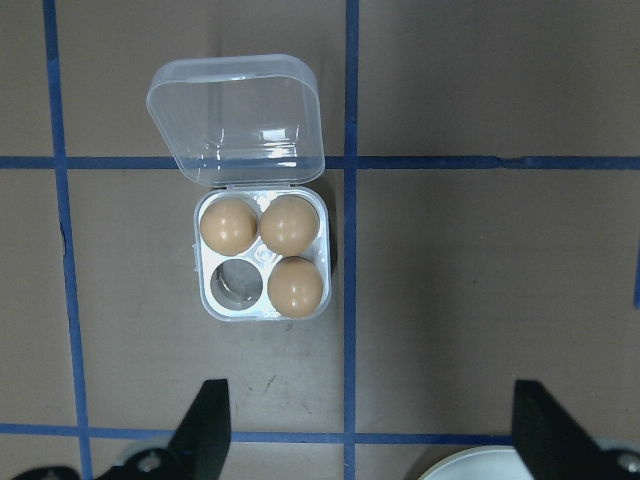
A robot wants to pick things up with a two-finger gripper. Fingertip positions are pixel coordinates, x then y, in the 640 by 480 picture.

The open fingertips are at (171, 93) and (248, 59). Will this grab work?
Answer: No

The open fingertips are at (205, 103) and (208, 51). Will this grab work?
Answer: Yes

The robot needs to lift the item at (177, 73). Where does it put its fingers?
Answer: [[237, 42], [238, 105]]

